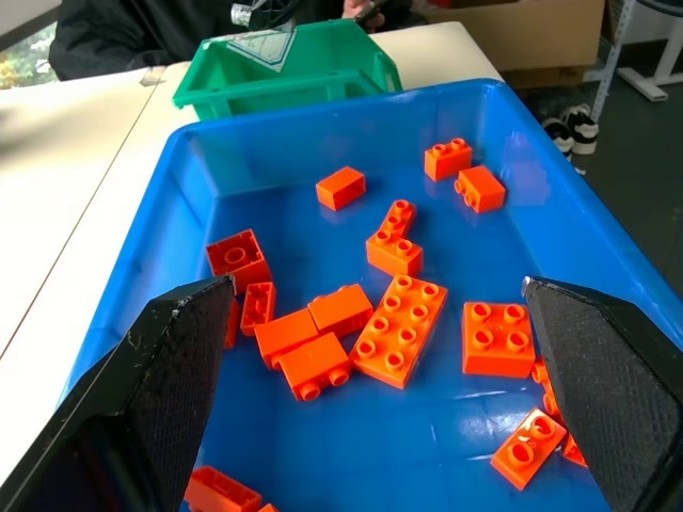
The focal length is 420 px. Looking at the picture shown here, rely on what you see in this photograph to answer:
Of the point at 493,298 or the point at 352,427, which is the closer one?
the point at 352,427

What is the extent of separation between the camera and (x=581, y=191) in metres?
0.199

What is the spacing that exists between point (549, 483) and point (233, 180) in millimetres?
267

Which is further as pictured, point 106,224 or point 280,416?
point 106,224

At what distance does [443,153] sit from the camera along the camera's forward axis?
11.70 inches

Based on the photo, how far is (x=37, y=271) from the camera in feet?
0.992

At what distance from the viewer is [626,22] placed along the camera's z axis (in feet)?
4.104

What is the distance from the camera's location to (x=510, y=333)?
0.189 metres

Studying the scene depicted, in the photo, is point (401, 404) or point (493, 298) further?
point (493, 298)

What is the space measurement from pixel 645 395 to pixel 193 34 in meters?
0.851

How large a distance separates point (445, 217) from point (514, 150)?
0.058 metres

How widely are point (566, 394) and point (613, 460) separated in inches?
0.62

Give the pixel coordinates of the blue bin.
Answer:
(554, 212)

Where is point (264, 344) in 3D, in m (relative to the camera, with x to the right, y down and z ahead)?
(-0.038, 0.041, 0.206)

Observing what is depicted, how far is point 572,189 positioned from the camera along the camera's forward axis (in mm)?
201

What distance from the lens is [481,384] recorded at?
0.195 meters

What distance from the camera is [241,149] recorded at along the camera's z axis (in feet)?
0.990

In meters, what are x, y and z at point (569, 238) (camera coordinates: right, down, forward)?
(0.110, -0.010, 0.203)
